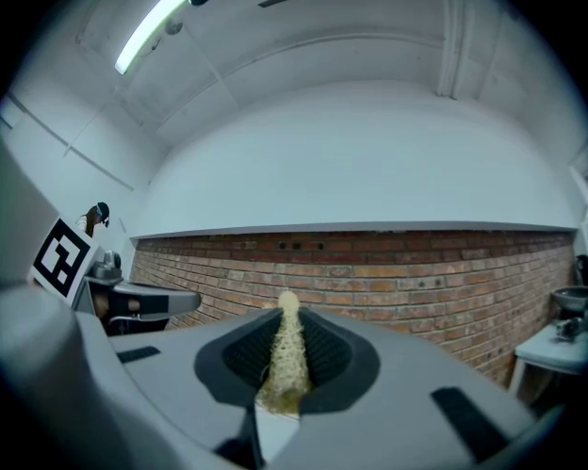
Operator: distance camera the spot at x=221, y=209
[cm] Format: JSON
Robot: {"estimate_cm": 74.9}
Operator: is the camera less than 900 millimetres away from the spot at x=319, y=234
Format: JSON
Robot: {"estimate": true}
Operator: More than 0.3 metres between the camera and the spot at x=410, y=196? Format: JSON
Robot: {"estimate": true}
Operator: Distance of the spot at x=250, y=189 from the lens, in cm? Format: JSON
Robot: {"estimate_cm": 73.4}
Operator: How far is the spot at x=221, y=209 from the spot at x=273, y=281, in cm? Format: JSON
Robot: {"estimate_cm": 48.8}
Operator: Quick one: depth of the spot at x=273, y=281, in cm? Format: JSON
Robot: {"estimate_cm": 66.1}
